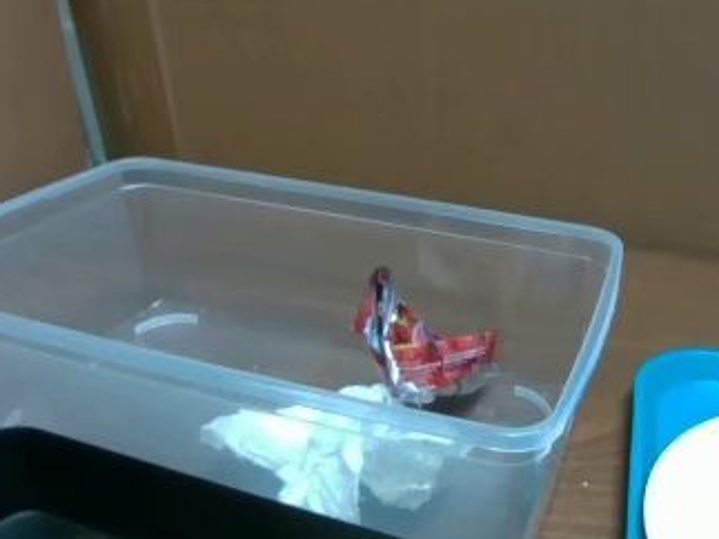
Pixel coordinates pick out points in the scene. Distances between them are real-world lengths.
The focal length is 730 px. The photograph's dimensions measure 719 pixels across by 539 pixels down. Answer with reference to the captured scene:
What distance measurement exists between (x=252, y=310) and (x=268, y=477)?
7.68 inches

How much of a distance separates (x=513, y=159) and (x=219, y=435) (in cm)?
39.9

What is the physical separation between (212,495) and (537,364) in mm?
202

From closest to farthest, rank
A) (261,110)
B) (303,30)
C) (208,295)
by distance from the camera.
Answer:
(208,295)
(303,30)
(261,110)

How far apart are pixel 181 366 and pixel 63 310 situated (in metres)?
0.207

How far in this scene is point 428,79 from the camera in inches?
24.10

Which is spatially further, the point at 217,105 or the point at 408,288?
the point at 217,105

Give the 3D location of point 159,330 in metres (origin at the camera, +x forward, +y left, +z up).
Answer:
(0.484, 0.125, -0.040)

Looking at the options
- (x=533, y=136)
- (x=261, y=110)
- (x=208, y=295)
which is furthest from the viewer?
(x=261, y=110)

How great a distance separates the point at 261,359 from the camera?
1.480 feet

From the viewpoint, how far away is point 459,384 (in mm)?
366

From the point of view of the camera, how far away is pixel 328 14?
629 mm

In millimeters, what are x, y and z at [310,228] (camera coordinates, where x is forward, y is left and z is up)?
(439, 27, 24)

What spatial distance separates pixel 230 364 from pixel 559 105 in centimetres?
32.7

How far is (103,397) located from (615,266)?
9.07 inches

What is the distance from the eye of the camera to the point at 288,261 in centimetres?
45.6

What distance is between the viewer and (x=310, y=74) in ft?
2.162

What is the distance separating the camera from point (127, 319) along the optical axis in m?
0.489

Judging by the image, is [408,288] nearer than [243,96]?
Yes

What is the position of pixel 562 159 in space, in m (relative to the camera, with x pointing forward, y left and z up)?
(0.589, -0.168, 0.091)

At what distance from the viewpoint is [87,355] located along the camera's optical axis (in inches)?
11.17

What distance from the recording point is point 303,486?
0.290 metres

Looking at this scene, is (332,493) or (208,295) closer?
(332,493)
